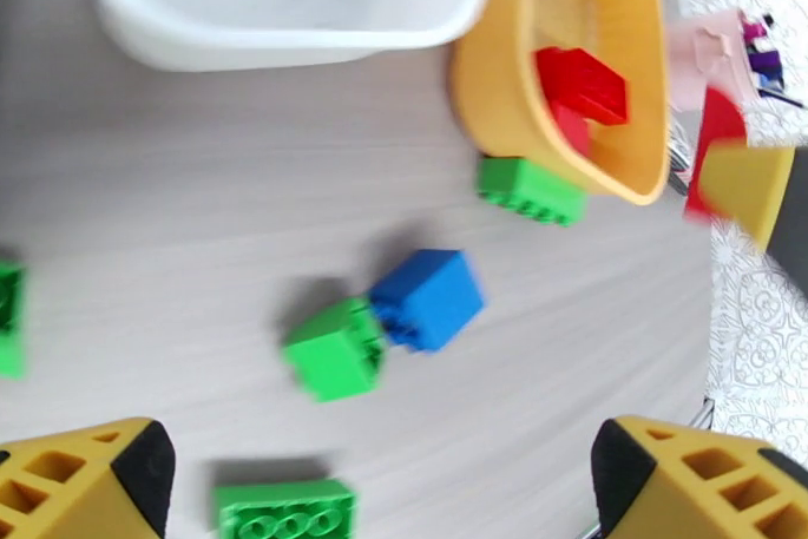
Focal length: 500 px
**Question:** As seen in the frame, should the green lego near x=336, y=348 be carried up or down to reach the green brick near x=268, y=519?
[1] up
[2] down
**Answer:** [2] down

**Question:** On which side of the blue lego near x=432, y=295 do the gripper's jaws appear in the photo, left or right?
[1] right
[2] left
**Answer:** [2] left

**Question:** Would the gripper fingertips overshoot the blue lego near x=432, y=295 given a forward move of 8 inches?
[1] Yes
[2] No
**Answer:** [1] Yes

**Question:** In the camera image, which side of the green lego near x=336, y=348 is the gripper on: left or right?
[1] right
[2] left
**Answer:** [1] right

